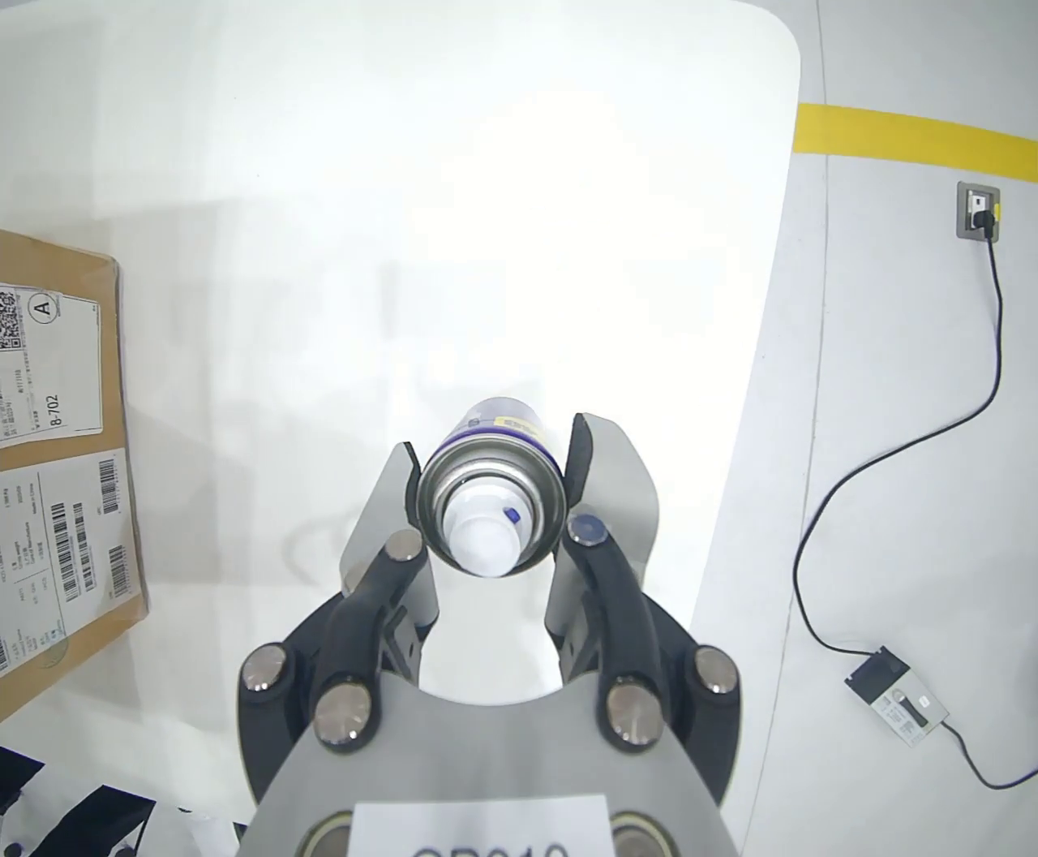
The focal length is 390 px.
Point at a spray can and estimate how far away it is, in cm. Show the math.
Position in the image: (491, 495)
Endpoints: (418, 520), (556, 463)
Span in the image = sqrt((556 - 418)**2 + (520 - 463)**2) = 149 px
Physical span ~ 3.8 cm
Depth = focal length * physical span / span in the image = 390 * 3.8 / 149 = 9.9 cm
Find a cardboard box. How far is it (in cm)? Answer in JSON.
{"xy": [70, 557], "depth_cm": 20.6}
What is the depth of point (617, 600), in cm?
7.4
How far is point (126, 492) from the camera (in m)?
0.24
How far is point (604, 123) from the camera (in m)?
0.19
